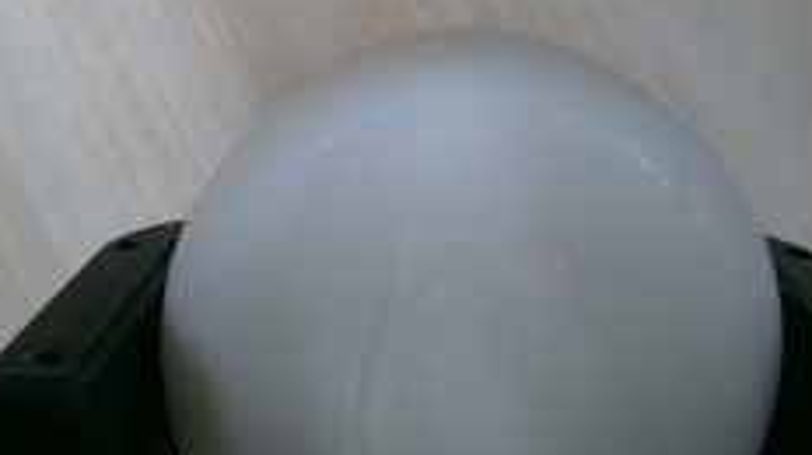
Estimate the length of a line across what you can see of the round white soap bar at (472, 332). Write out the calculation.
True span ~ 6.1 cm
Endpoints: (166, 332), (778, 332)
Span in pixels = 778 - 166 = 612 px
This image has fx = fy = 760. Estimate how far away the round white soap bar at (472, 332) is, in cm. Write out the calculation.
Depth = focal length * true span / span in pixels = 760 * 6.1 / 612 = 7.6 cm
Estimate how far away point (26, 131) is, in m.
0.144
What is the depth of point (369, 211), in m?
0.068
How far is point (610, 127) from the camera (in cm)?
6.9
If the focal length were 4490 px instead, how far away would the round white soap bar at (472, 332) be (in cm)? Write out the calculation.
Depth = focal length * true span / span in pixels = 4490 * 6.1 / 612 = 44.8 cm
